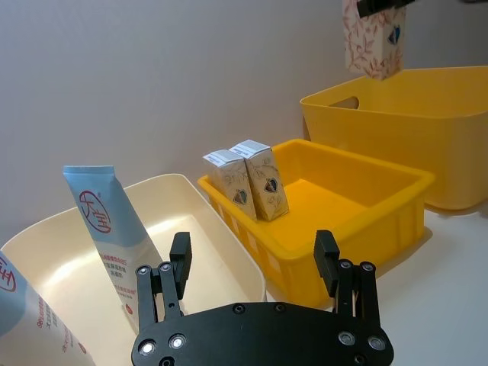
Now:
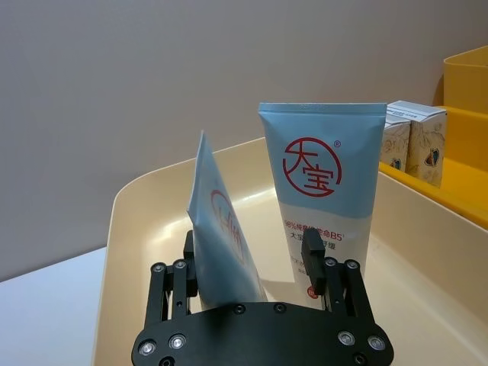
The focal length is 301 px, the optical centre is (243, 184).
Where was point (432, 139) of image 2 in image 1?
[265, 170]
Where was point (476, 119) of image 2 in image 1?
[315, 149]
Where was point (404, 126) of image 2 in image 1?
[238, 163]
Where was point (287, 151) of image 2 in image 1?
[80, 201]
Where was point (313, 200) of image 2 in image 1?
[106, 236]
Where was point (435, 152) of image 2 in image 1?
[272, 180]
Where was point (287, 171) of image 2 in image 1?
[86, 216]
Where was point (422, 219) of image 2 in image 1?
[227, 240]
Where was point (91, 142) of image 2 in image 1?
out of view
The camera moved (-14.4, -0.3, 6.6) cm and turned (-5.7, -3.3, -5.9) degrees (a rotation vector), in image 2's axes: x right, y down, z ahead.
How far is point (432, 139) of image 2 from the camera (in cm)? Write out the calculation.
Match in image 1: (265, 170)
Lens distortion: small
Corrected for the turn = (265, 170) rotated by (5.7, 3.3, 5.9) degrees = (286, 143)
Parallax in x = 286 - 432 = -146 px
Pixels from centre = 286 - 243 = 43 px
Depth = (focal length × move right - pixels from centre × move ahead) / parallax = (301 × (-14.4) - 43 × 6.6) / (-146) = (-4334.4 - 283.8) / (-146) = -4618.2 / (-146) = 31.6 cm
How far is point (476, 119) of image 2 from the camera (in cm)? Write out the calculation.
Match in image 1: (315, 149)
Lens distortion: small
Corrected for the turn = (315, 149) rotated by (5.7, 3.3, 5.9) degrees = (340, 126)
Parallax in x = 340 - 476 = -136 px
Pixels from centre = 340 - 243 = 97 px
Depth = (focal length × move right - pixels from centre × move ahead) / parallax = (301 × (-14.4) - 97 × 6.6) / (-136) = (-4334.4 - 640.2) / (-136) = -4974.6 / (-136) = 36.6 cm
